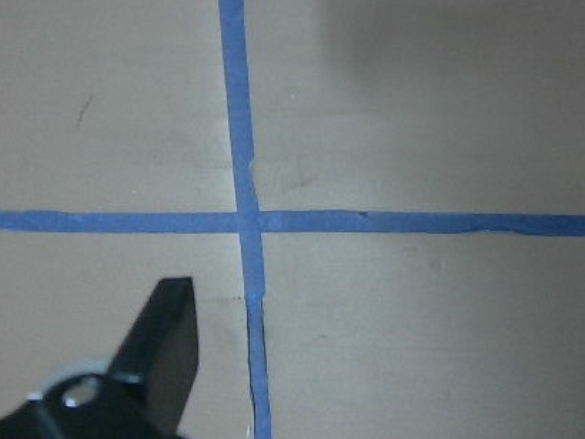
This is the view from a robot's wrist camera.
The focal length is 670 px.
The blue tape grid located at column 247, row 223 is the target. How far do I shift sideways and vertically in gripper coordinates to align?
Left by 5.9 centimetres; down by 3.0 centimetres.

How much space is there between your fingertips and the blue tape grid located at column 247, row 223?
14.8 centimetres.

